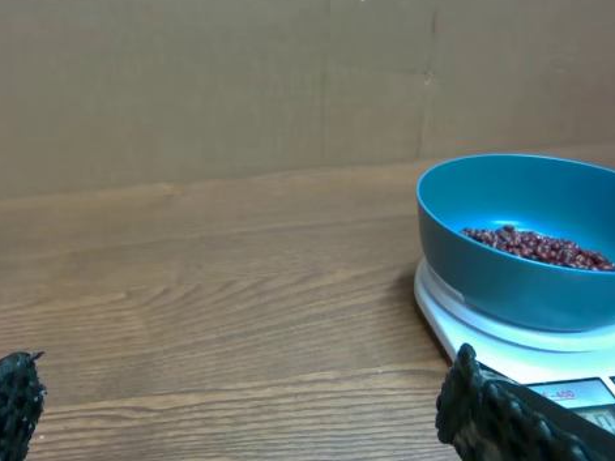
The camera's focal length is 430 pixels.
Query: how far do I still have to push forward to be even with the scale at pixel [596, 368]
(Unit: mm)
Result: 128 mm
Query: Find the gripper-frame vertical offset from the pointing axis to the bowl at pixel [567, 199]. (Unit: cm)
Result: Down 5.8 cm
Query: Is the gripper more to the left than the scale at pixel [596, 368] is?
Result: Yes
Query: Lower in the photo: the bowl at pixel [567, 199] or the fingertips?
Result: The fingertips
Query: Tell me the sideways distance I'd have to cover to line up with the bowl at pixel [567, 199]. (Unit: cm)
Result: Right 26.1 cm
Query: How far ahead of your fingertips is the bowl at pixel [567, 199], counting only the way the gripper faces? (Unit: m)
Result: 0.249 m
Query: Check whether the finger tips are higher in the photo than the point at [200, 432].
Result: Yes
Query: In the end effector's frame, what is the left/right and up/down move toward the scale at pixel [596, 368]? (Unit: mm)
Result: Right 219 mm; down 124 mm
